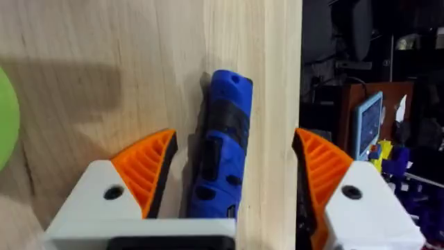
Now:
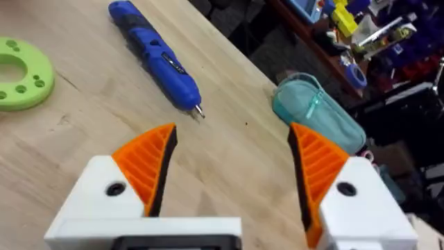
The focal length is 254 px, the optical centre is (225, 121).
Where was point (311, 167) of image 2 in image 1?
[316, 171]
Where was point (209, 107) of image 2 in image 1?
hidden
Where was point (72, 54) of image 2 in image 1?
[72, 57]
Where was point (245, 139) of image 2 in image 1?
hidden
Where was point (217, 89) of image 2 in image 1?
hidden
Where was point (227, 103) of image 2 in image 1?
hidden
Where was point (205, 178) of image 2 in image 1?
hidden
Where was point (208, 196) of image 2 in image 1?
hidden
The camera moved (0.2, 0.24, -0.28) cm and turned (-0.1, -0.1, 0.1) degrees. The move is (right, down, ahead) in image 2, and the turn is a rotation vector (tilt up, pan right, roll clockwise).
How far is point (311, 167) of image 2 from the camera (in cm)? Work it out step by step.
Match in image 1: (316, 171)
Lens distortion: small
With the camera's turn undone = (316, 171) rotated by (0.1, 0.1, -0.1) degrees = (317, 170)
Parallax in x = 317 - 311 = 6 px, too small to triangulate
Depth by eye ≈ 13.9 cm
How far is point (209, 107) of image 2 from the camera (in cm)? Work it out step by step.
Match in image 1: hidden, so can't triangulate
Depth by eye ≈ 24.2 cm
